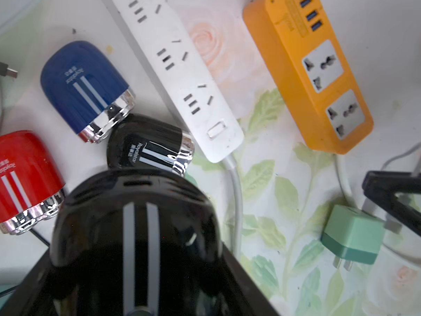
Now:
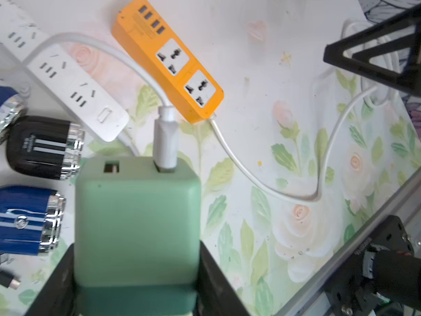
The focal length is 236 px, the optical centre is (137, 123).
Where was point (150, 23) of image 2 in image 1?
[306, 14]
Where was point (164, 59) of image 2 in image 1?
[310, 68]
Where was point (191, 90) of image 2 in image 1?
[333, 115]
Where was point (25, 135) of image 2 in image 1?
[132, 141]
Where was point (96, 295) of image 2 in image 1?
moved
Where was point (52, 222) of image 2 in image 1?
hidden
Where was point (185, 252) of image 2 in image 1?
moved
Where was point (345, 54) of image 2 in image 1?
out of view
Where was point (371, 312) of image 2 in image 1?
out of view
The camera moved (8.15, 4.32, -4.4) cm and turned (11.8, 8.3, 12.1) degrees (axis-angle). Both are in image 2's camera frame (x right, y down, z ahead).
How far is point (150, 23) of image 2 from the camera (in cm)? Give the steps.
Same point in image 1: (306, 14)
Lens distortion: small, but non-square pixels can throw off triangulation
Depth ≈ 28.3 cm
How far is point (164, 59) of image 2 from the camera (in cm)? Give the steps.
Same point in image 1: (310, 68)
Lens distortion: small
Corrected for the turn = (310, 68) rotated by (-11.8, -8.3, -12.1) degrees = (249, 92)
Parallax in x = 249 - 164 = 85 px
Pixels from centre = 249 - 137 = 112 px
Depth = (focal length * move right - pixels from centre * move ahead) / parallax = (236 * 8.15 - 112 * (-4.4)) / 85 = (1923.4 - (-492.8)) / 85 = 2416.2 / 85 = 28.4 cm
